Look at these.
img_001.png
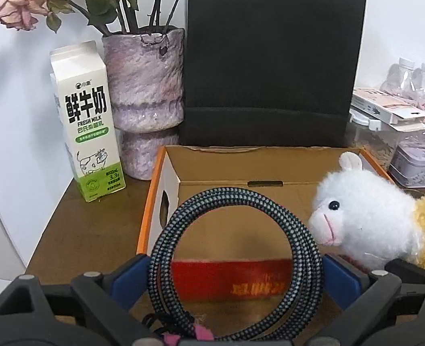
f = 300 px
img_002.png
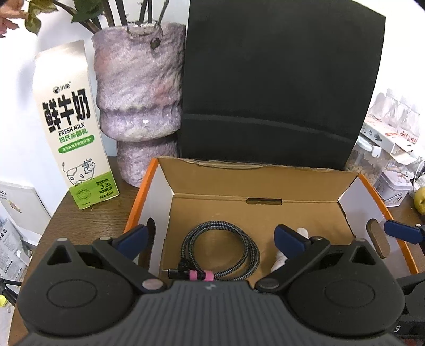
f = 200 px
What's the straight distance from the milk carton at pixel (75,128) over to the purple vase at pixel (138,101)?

0.086m

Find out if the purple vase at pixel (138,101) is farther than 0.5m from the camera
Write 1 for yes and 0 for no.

0

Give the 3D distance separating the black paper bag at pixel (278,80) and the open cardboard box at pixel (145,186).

0.193m

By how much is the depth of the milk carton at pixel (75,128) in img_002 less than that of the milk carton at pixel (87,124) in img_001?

0.200m

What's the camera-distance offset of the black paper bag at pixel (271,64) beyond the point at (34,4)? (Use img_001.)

0.146m

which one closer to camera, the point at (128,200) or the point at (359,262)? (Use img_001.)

The point at (359,262)

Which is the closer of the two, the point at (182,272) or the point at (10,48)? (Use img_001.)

The point at (182,272)

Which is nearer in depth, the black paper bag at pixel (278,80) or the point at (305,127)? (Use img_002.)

The black paper bag at pixel (278,80)

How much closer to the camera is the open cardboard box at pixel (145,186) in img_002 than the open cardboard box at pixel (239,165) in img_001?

0.261m

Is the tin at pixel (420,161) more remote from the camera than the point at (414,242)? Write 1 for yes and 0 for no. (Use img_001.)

1

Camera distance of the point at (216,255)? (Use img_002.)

0.221m

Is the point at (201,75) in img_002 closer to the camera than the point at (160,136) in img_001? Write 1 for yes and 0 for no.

1

